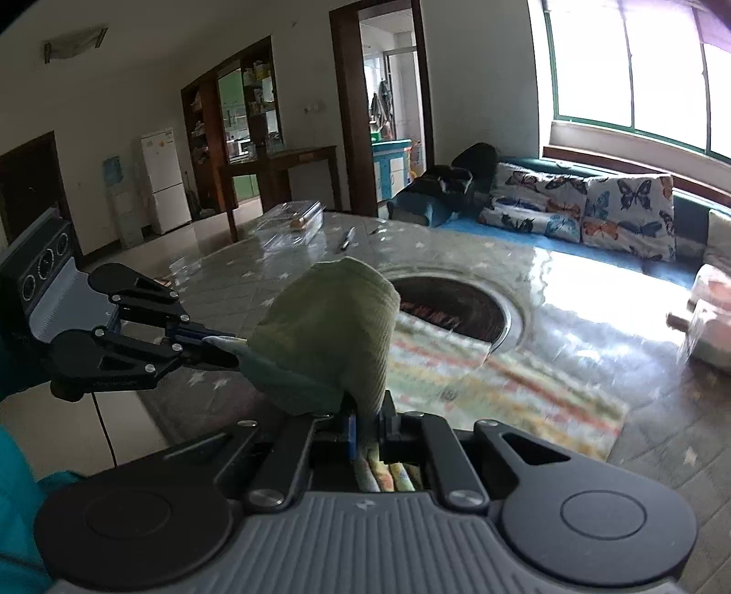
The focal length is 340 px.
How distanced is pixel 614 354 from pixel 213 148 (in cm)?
503.9

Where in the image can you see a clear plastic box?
(287, 219)

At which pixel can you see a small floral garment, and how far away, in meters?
(494, 379), 0.337 meters

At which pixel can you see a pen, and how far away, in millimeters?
[346, 238], 747 millimeters

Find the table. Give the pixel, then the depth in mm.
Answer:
(570, 283), 504 mm

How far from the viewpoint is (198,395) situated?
0.36m

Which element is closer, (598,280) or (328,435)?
(328,435)

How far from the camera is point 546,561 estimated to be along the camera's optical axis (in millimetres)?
36

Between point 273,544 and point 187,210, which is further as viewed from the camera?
point 187,210

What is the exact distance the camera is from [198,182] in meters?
4.38

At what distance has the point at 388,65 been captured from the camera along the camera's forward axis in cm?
357.0

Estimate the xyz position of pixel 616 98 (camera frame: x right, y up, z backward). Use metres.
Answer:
(1.967, 1.708, -1.675)

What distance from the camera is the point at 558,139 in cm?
206.2

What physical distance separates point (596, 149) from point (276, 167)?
8.492 feet

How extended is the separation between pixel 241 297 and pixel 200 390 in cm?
23.5

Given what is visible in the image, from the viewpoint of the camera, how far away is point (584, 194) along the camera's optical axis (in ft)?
4.96

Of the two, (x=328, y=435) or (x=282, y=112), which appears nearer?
(x=328, y=435)

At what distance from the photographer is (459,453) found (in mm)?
72

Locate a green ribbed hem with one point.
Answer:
[333, 329]

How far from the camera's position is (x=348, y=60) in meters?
2.27

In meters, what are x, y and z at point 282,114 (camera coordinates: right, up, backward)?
(-0.824, 2.033, -2.899)

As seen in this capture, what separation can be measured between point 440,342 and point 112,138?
5.15m
